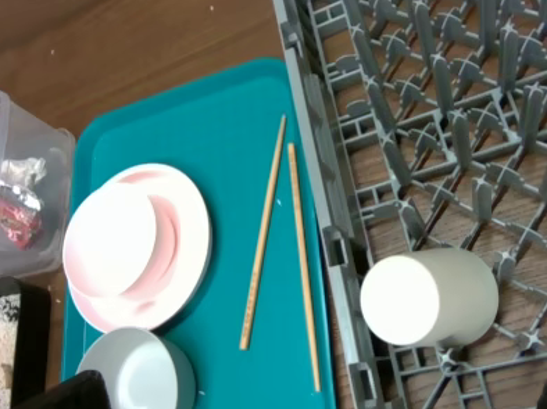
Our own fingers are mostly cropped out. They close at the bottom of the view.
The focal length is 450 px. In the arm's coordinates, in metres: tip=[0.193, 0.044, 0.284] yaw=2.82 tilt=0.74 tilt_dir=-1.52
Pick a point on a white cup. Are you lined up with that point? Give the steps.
White cup: at (431, 287)
Spot straight below the gripper: (436, 361)
Offset right in the image ~ 0.008 m
Offset up in the image ~ 0.046 m
Image right, in the arm's axes = (cos(yaw), sin(yaw)) = (cos(2.82), sin(2.82)) = (-0.949, 0.316)
Image up, in the arm's axes = (-sin(yaw), cos(yaw)) = (-0.316, -0.949)
Move = offset right * image right + offset up * image up = 0.008 * (-0.949, 0.316) + 0.046 * (-0.316, -0.949) = (-0.022, -0.041) m
New position = tip + move = (0.193, 0.044) + (-0.022, -0.041) = (0.171, 0.003) m
Distance to move = sqrt((-0.022)**2 + (-0.041)**2) = 0.047 m
Lined up (within 0.02 m)? 0.047 >= 0.02, so no
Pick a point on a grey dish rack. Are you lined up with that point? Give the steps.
Grey dish rack: at (533, 117)
Spot straight below the gripper: (436, 361)
Offset right in the image ~ 0.084 m
Offset up in the image ~ 0.175 m
Image right, in the arm's axes = (cos(yaw), sin(yaw)) = (cos(2.82), sin(2.82)) = (-0.949, 0.316)
Image up, in the arm's axes = (-sin(yaw), cos(yaw)) = (-0.316, -0.949)
Move = offset right * image right + offset up * image up = 0.084 * (-0.949, 0.316) + 0.175 * (-0.316, -0.949) = (-0.135, -0.140) m
New position = tip + move = (0.193, 0.044) + (-0.135, -0.140) = (0.058, -0.096) m
Distance to move = sqrt((-0.135)**2 + (-0.140)**2) = 0.194 m
Lined up (within 0.02 m)? 0.194 >= 0.02, so no
